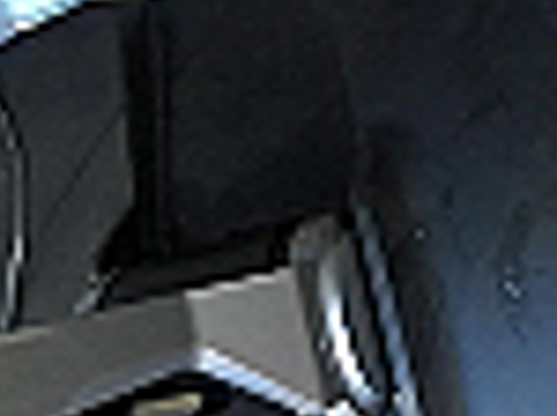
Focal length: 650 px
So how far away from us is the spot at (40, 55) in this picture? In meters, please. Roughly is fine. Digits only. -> 0.59
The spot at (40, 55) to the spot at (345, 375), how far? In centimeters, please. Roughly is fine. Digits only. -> 41
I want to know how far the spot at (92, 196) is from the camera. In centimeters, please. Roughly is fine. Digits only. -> 54
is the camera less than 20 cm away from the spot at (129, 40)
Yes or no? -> no
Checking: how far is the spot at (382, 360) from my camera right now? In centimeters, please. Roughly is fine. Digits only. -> 38
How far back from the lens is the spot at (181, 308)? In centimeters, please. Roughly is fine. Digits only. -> 27
